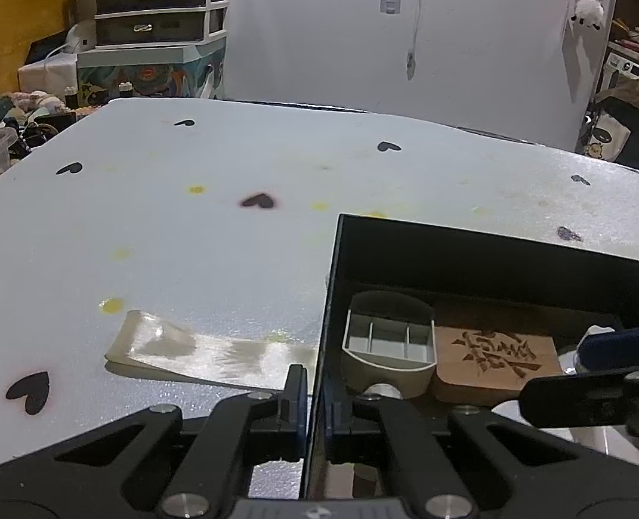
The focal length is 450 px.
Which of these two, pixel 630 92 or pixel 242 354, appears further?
pixel 630 92

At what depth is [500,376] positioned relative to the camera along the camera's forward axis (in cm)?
20.8

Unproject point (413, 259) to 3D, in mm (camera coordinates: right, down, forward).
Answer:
(52, 0, 243)

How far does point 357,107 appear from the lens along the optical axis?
127.5 cm

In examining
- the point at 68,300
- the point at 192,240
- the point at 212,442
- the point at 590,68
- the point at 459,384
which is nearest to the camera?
the point at 212,442

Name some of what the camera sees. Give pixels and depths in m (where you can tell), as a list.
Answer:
- black box (485,249): 0.235 m
- clear plastic strip (198,354)

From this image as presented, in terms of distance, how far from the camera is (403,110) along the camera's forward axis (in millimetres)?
1259

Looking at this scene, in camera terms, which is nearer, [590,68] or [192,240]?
[192,240]

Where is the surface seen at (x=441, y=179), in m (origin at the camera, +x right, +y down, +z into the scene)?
(0.126, -0.083, 0.445)

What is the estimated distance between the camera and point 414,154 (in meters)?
0.49

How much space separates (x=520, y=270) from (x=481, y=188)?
0.22m

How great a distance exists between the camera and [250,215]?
0.36 meters

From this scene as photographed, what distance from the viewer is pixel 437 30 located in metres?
1.11

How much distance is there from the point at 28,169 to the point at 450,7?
3.703ft

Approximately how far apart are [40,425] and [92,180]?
0.28m

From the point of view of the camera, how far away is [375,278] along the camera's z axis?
0.25m

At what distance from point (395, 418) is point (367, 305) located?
6.08 inches

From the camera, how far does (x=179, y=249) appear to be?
1.025 feet
